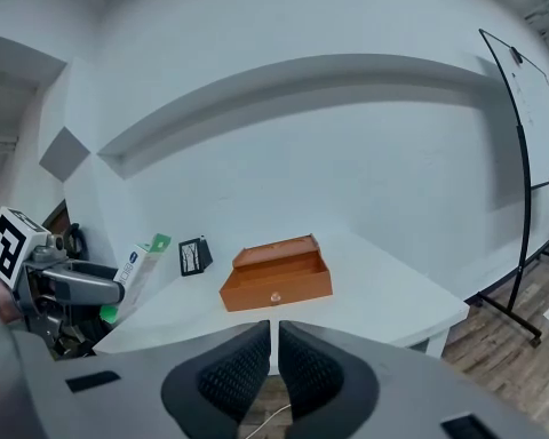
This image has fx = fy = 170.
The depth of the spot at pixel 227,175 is 83.7 cm.
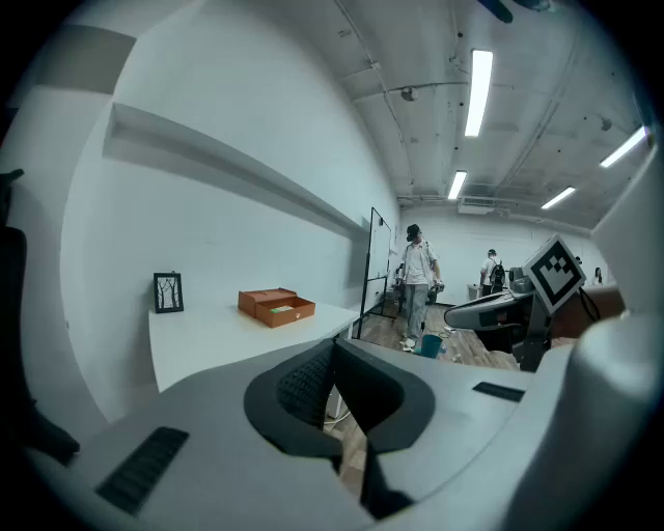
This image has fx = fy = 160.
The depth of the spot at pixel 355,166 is 187.0 cm.
